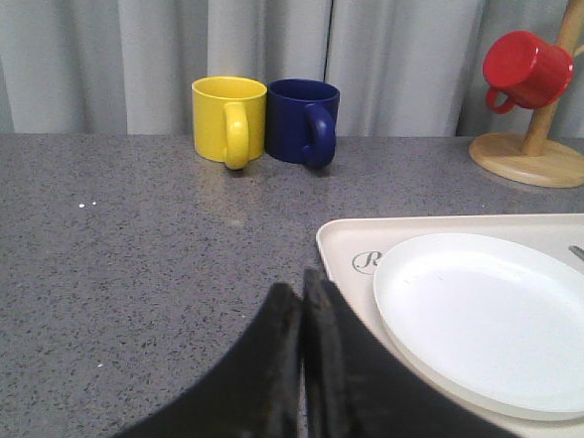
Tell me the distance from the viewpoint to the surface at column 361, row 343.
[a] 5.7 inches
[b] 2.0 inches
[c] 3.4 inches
[c] 3.4 inches
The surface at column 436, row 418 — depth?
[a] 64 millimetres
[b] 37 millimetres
[a] 64 millimetres
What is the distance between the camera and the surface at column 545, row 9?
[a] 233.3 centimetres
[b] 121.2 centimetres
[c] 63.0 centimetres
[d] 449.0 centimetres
[c] 63.0 centimetres
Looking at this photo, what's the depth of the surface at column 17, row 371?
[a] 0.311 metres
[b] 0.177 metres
[a] 0.311 metres
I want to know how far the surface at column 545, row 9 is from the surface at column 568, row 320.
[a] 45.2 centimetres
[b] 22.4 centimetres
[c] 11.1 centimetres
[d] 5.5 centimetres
[a] 45.2 centimetres
